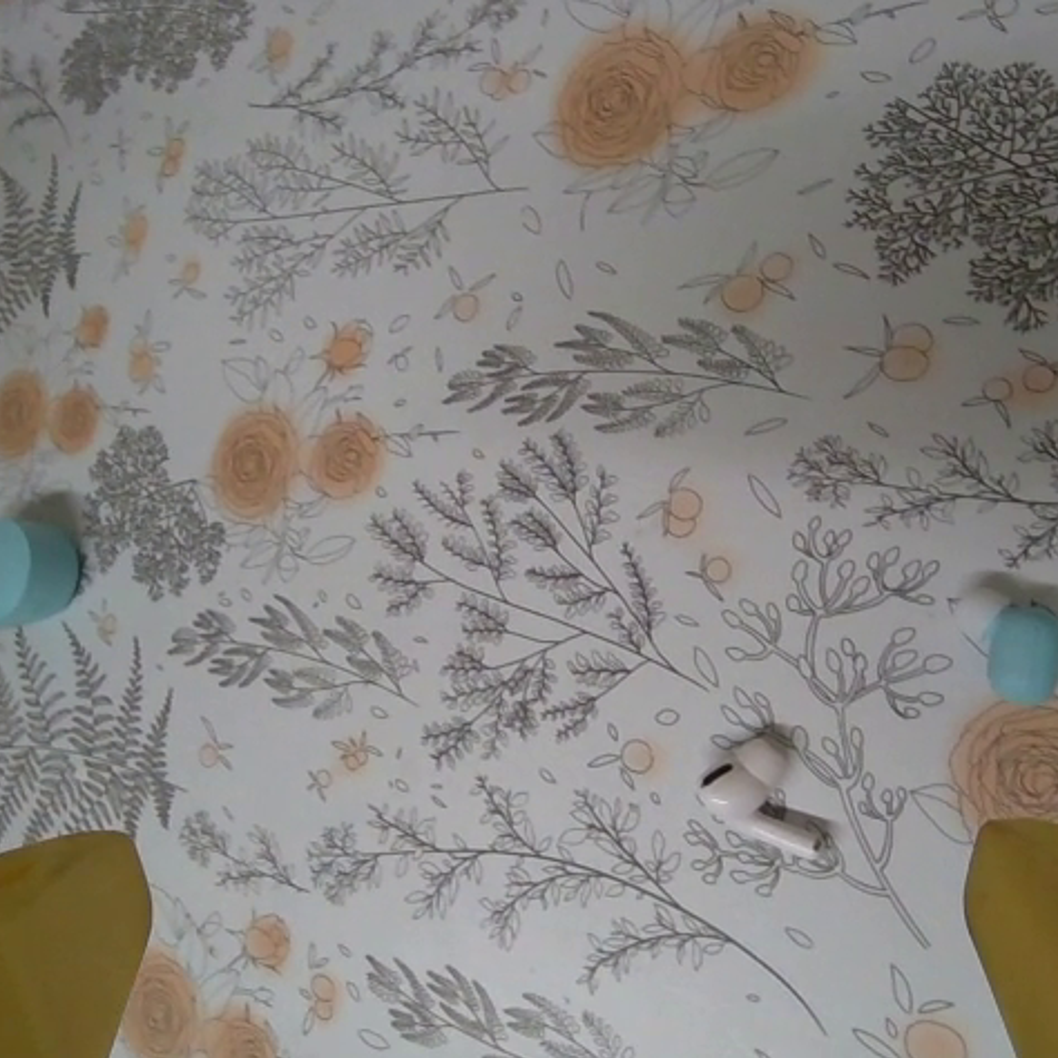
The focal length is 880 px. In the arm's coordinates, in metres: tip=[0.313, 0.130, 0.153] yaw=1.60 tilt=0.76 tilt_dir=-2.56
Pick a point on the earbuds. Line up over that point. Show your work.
Earbuds: at (760, 793)
Going straight down, the gripper lands at: (804, 766)
Gap right in the picture: about -0.010 m
Gap up in the picture: about -0.006 m
Picture right, in the arm's axes = (cos(yaw), sin(yaw)) = (cos(1.60), sin(1.60)) = (-0.029, 1.000)
Picture up, in the arm's axes = (-sin(yaw), cos(yaw)) = (-1.000, -0.029)
Move = gap right * picture right + gap up * picture up = -0.010 * (-0.029, 1.000) + (-0.006) * (-1.000, -0.029) = (0.006, -0.010) m
Goal = tip + move = (0.313, 0.130) + (0.006, -0.010) = (0.319, 0.120) m
Length of the move = sqrt(0.006^2 + (-0.010)^2) = 0.012 m
Lined up before moving (within 0.02 m)? 0.012 < 0.02, so yes
